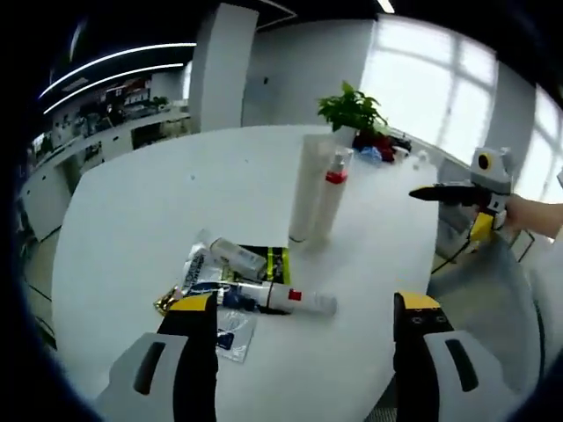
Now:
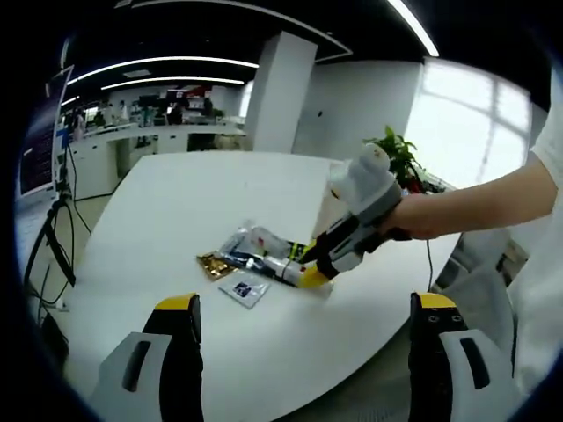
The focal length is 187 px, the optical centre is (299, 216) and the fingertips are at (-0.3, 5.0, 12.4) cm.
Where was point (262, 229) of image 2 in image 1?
[224, 243]
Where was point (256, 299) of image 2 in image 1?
[245, 347]
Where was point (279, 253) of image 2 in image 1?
[253, 274]
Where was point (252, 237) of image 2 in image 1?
[214, 255]
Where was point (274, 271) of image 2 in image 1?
[255, 300]
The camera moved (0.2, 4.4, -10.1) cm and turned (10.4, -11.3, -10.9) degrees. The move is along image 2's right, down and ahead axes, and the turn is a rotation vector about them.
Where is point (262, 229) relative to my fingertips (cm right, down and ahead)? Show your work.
Same point in image 1: (224, 243)
Lens distortion: small
With the camera's turn undone = (224, 243) rotated by (-10.4, 11.3, 10.9) degrees = (255, 265)
Disparity in y = 265 - 229 = 36 px
Pixels from centre = 265 - 216 = 49 px
Depth = (focal length * move down - pixels from centre * move ahead) / disparity = (187 * 4.4 - 49 * (-10.1)) / 36 = (822.8 - (-494.9)) / 36 = 1317.7 / 36 = 36.6 cm
Right of the camera = (x - centre x) * depth / focal length = (262 - 299) * 36.6 / 187 = -7.2 cm
Down from the camera = (y - centre y) * depth / focal length = (229 - 216) * 36.6 / 187 = 2.5 cm
Offset = (right, down, depth) - fingertips = (-7.2, 2.5, 36.6) - (-0.3, 5.0, 12.4) = (-6.9, -2.5, 24.2) cm
Would the fingertips close on that exact spot? no
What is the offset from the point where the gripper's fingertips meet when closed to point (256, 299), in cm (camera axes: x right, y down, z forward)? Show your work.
Same point in image 1: (245, 347)
Lens distortion: too large to triangulate
Estimated depth ~ 25.2 cm
Right of the camera ~ -6.4 cm
Down from the camera ~ 12.2 cm
Offset = (right, down, depth) - fingertips = (-6.4, 12.2, 25.2) - (-0.3, 5.0, 12.4) = (-6.1, 7.2, 12.8) cm
Would the fingertips close on that exact spot? no
